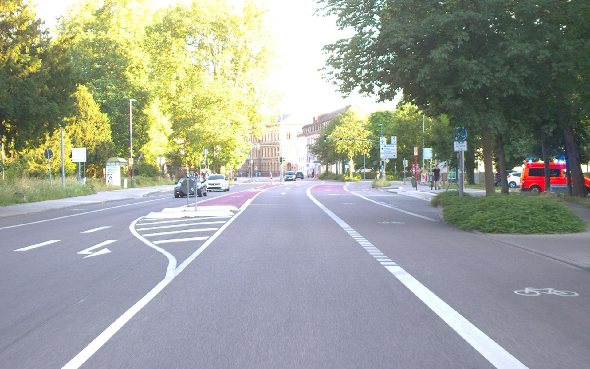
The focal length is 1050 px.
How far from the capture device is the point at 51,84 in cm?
4352

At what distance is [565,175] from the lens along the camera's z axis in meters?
67.6

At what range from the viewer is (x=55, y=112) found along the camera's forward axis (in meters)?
43.8

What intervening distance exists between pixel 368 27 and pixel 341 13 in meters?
1.57

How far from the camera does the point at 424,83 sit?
110 ft

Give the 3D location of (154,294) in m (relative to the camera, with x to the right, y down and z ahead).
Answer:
(-1.68, 1.36, 12.72)

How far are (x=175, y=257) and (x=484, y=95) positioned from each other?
14.3m

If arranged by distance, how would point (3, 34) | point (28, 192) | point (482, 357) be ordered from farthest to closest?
point (28, 192) > point (3, 34) > point (482, 357)

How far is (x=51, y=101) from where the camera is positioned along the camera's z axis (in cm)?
4275

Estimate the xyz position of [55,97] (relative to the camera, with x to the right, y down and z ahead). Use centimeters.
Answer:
(-968, -335, 4284)

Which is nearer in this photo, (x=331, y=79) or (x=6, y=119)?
(x=331, y=79)

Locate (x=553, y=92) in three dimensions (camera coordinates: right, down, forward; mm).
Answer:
(7888, -2669, 31882)

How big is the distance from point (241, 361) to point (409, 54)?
2388 cm

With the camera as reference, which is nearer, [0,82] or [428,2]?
[428,2]

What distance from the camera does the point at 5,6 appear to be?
4399cm

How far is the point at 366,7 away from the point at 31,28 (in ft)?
65.7

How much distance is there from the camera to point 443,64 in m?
30.2

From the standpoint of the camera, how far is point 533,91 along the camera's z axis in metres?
29.3

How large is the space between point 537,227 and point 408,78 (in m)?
6.41

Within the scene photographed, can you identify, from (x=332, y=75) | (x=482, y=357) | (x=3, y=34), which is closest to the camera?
(x=482, y=357)

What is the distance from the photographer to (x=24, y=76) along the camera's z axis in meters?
43.7

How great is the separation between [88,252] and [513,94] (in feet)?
44.6

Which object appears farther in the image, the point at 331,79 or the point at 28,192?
the point at 28,192
